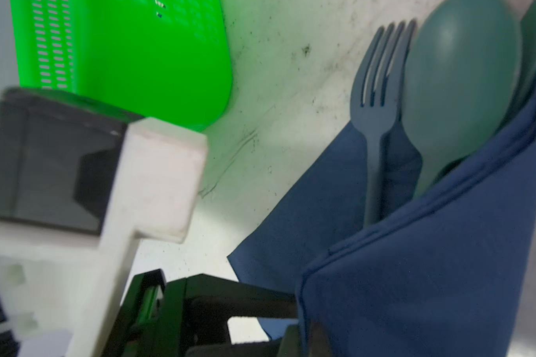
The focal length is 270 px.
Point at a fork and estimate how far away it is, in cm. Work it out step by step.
Pixel: (376, 89)
Opposite edges: (350, 116), (394, 124)
Apparent span = √((394 − 350)² + (124 − 116)²) = 45 px
Actual span ≈ 2.0 cm
Depth = focal length × actual span ÷ apparent span = 270 × 2.0 ÷ 45 = 12.0 cm
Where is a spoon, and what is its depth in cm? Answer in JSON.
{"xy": [465, 53], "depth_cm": 9.1}
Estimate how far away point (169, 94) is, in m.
0.157
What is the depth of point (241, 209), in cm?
20.5
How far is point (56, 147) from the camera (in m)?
0.061
